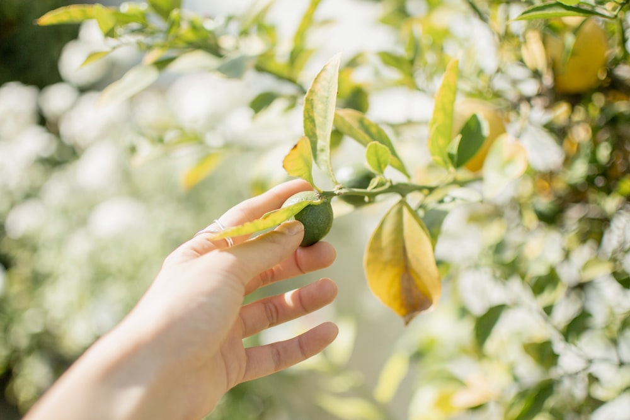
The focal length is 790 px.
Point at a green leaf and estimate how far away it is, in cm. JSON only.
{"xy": [322, 114], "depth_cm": 45.8}
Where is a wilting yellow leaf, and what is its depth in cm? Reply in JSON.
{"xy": [402, 263], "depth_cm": 49.3}
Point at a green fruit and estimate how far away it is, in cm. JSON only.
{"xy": [312, 216], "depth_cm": 47.7}
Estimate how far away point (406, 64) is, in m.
0.63
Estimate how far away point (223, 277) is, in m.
0.47
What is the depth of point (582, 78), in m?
0.58
